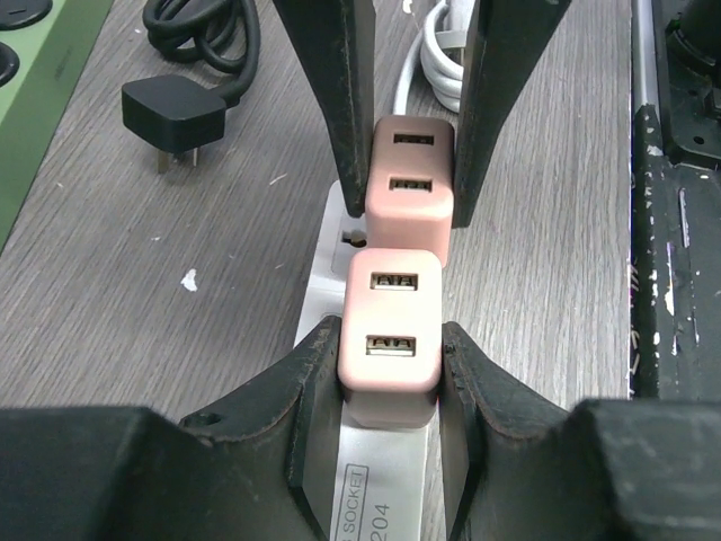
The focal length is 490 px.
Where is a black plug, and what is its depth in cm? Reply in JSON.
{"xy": [172, 112], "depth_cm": 19.9}
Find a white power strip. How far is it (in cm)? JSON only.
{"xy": [381, 459], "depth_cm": 15.4}
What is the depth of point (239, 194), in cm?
23.0
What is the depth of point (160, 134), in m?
0.201
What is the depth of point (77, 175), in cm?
22.6
